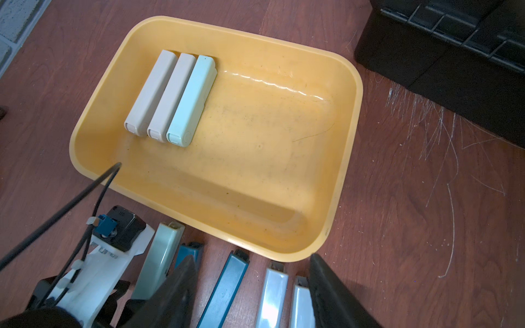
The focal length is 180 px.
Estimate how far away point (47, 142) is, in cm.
32.5
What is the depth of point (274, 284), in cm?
21.7
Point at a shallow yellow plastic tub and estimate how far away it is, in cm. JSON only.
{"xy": [252, 185], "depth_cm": 27.8}
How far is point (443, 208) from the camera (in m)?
0.253
